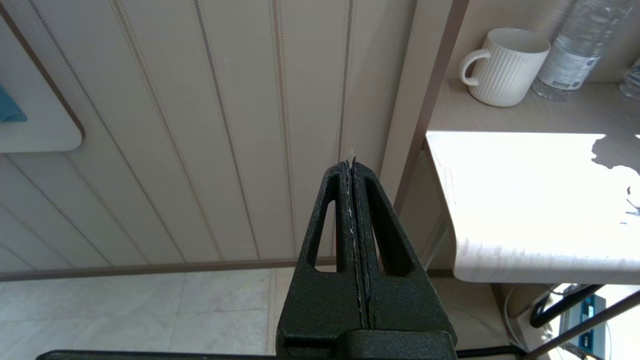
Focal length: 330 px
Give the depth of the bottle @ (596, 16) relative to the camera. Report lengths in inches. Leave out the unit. 18.2
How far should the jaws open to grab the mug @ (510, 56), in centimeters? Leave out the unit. 10.0
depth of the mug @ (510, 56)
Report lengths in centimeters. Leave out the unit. 47.7
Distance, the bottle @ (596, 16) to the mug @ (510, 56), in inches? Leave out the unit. 4.8
